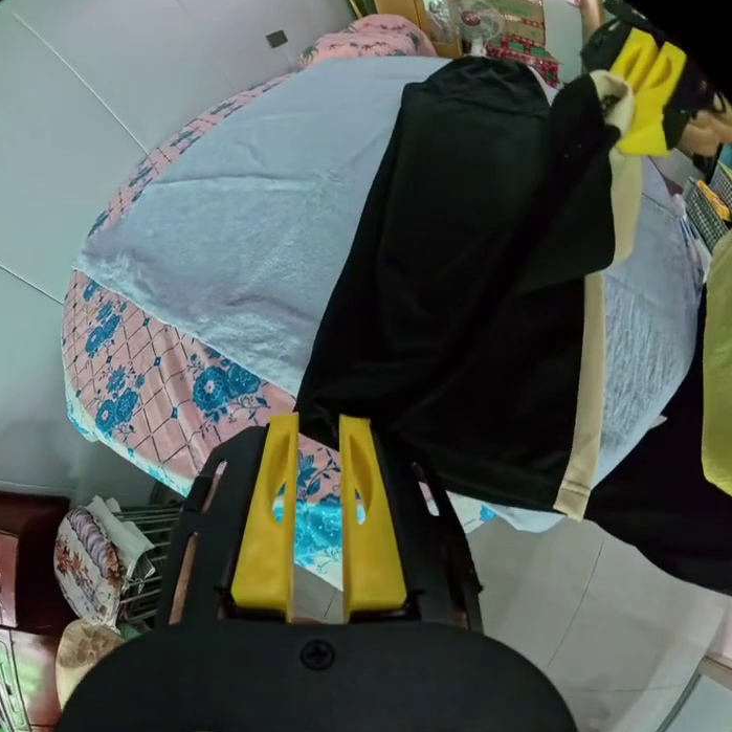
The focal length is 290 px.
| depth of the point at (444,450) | 28.5 cm |
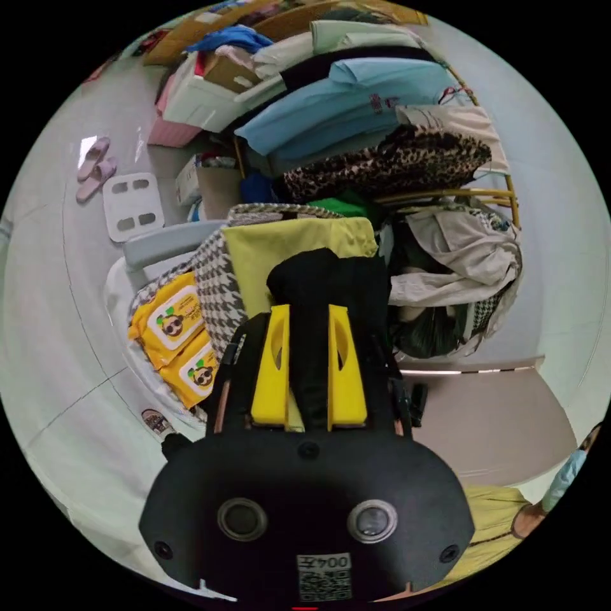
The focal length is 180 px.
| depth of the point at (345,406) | 6.5 cm |
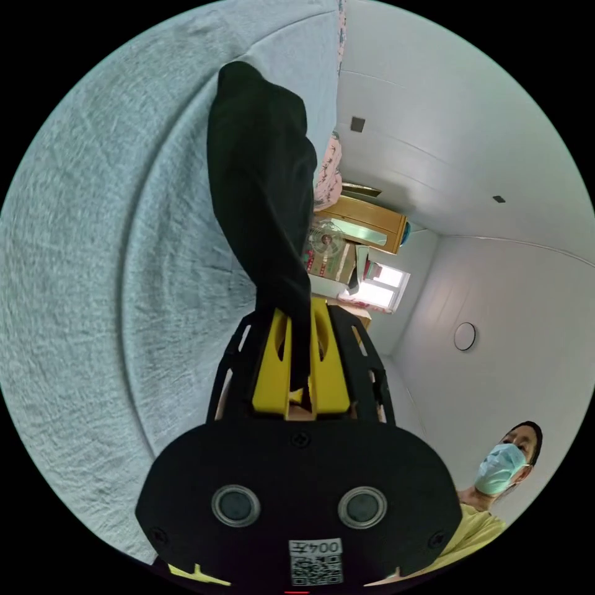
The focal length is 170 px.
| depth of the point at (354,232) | 273.3 cm |
